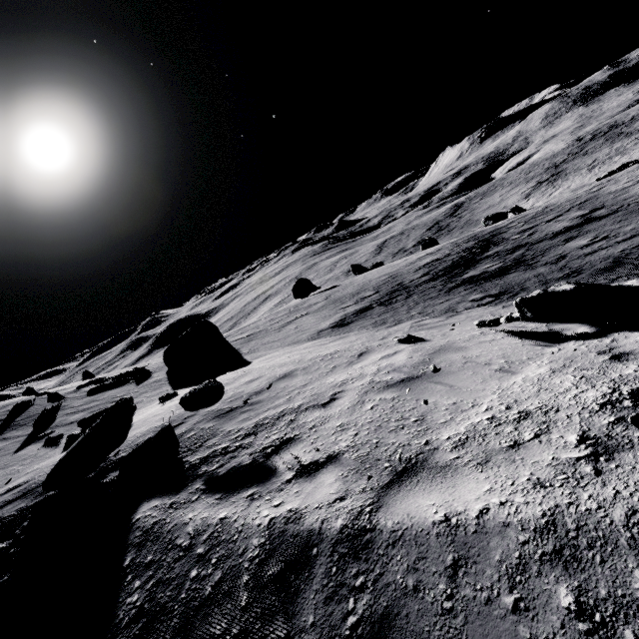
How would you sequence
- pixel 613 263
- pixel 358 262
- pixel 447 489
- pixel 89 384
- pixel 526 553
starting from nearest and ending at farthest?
pixel 526 553 < pixel 447 489 < pixel 613 263 < pixel 89 384 < pixel 358 262

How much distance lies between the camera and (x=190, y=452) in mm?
5805

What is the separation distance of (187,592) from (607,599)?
3149 millimetres

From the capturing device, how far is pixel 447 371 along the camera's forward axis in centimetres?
556

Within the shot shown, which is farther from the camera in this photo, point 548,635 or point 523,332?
point 523,332

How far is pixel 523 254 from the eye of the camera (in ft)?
50.3

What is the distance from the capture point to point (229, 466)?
464 cm

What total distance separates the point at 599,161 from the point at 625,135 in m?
14.3

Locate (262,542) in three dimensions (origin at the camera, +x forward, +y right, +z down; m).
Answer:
(2.97, -0.53, 2.07)

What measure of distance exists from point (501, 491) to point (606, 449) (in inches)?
32.8

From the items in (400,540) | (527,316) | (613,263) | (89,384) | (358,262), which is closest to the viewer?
(400,540)

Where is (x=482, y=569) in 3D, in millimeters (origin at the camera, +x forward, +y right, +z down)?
(1968, 1005, 1540)

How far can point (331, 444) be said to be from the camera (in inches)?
165

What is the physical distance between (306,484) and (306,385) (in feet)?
13.0

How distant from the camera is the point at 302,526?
2.91 m

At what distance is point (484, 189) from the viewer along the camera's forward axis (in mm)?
76688

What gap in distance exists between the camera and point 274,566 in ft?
8.97

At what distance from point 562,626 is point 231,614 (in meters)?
2.33

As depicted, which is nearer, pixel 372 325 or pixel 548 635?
pixel 548 635

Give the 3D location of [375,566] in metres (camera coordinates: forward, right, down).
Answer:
(2.32, 0.41, 1.79)

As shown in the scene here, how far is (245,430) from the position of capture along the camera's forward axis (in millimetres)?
5918

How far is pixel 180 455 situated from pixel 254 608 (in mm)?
3872

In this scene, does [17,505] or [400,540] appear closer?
[400,540]
